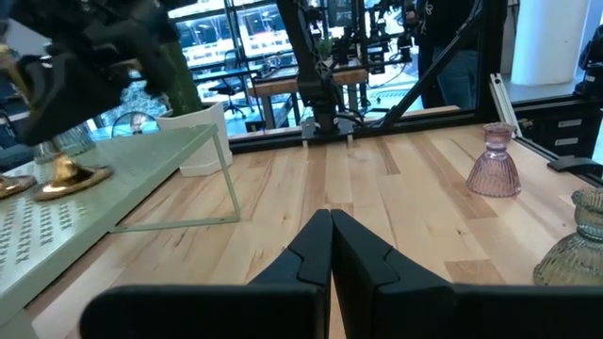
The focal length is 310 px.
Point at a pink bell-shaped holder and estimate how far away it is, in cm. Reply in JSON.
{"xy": [493, 180], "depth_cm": 42.8}
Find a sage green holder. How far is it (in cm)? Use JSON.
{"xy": [51, 230], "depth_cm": 20.5}
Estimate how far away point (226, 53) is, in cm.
430.4
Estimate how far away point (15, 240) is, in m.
0.202
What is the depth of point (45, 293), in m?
0.396
